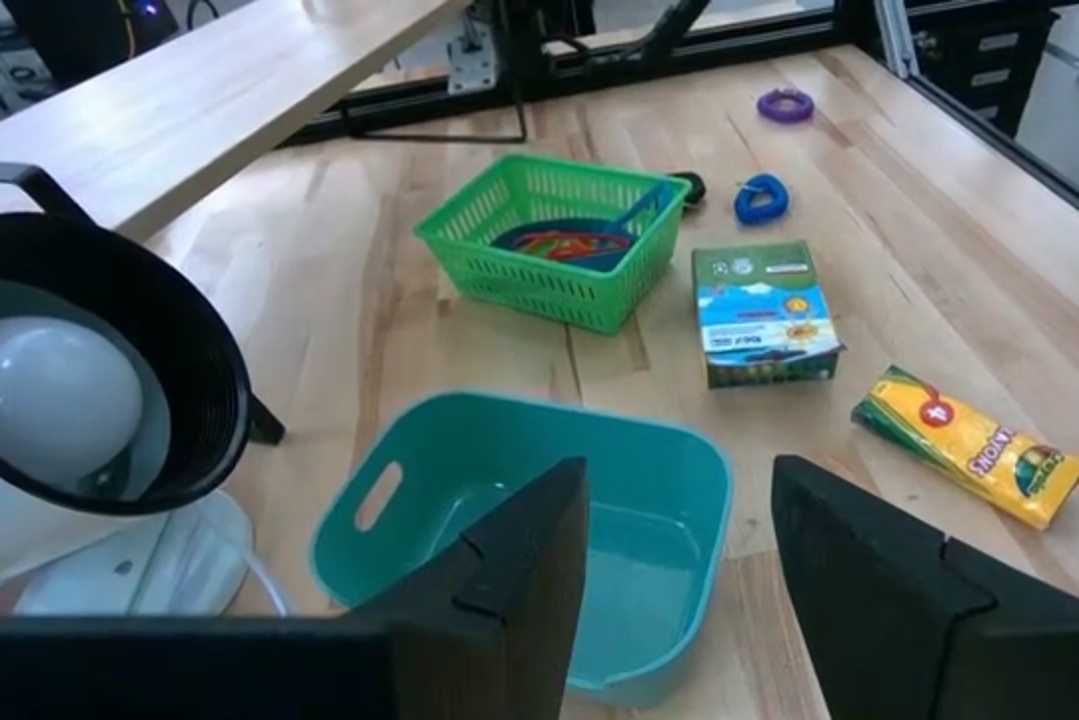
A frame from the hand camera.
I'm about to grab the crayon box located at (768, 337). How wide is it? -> roughly 7 centimeters
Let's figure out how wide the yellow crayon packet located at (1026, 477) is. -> roughly 3 centimeters
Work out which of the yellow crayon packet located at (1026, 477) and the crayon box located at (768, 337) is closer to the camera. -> the yellow crayon packet
